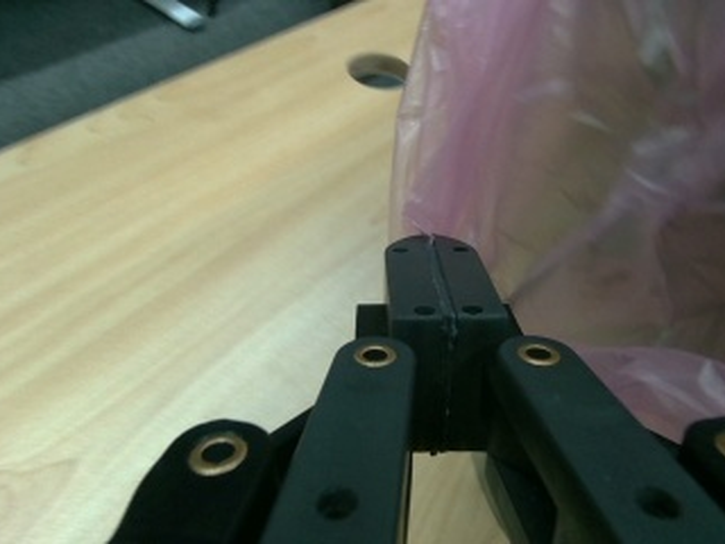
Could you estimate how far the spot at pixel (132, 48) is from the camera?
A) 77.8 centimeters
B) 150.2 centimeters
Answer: B) 150.2 centimeters
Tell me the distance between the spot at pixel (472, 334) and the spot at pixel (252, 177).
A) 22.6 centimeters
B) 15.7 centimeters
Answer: A) 22.6 centimeters
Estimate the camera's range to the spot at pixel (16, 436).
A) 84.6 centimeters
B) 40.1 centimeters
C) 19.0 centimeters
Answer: C) 19.0 centimeters
